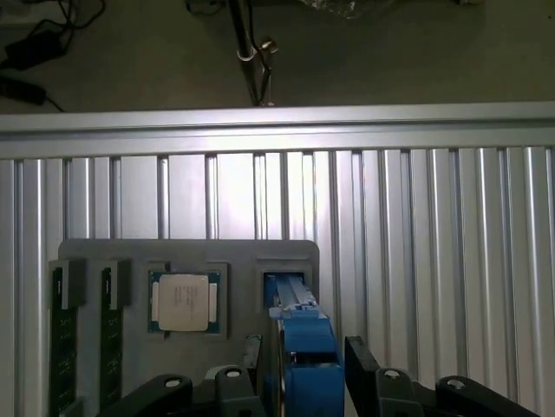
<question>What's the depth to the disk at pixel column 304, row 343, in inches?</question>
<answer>4.2 inches</answer>
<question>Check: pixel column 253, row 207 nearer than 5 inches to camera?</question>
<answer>no</answer>
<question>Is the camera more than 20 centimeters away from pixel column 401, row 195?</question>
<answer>yes</answer>
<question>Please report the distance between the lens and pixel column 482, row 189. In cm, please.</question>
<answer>27.8 centimeters</answer>
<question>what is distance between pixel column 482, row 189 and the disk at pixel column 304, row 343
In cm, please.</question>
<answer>24.2 centimeters</answer>
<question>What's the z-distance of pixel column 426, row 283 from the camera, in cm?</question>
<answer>27.4 centimeters</answer>
